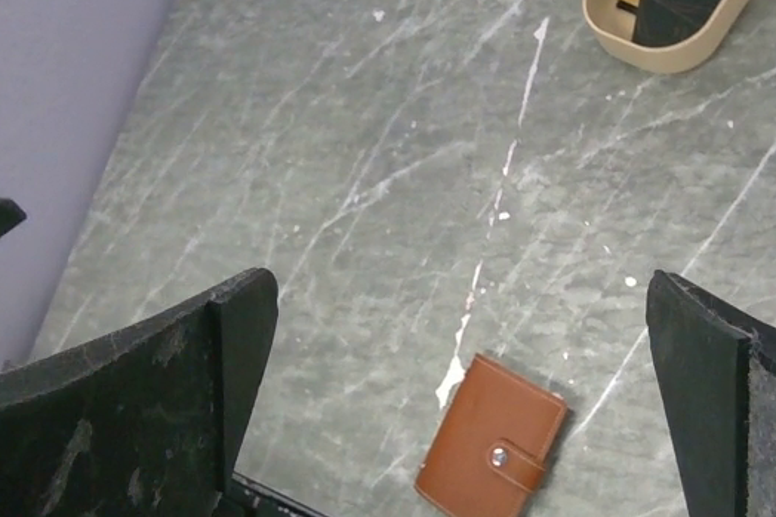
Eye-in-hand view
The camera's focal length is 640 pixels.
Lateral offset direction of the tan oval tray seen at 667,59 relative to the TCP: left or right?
right
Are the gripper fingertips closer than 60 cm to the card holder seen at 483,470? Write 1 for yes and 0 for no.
1
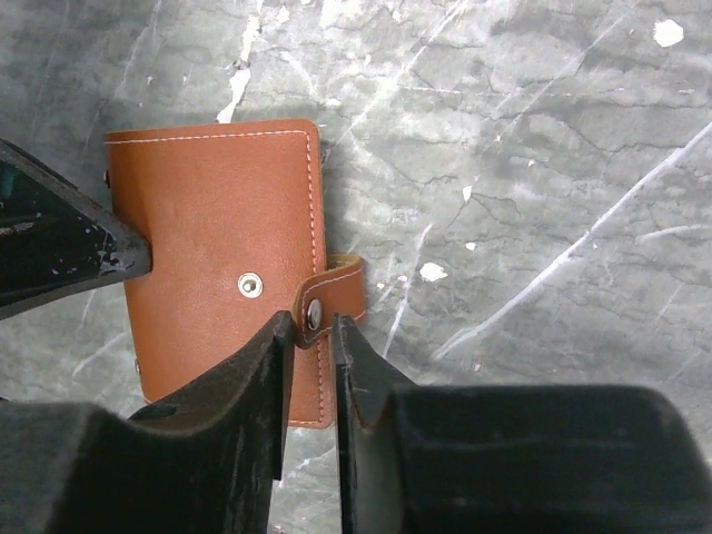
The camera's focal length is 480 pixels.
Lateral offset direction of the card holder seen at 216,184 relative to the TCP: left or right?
left
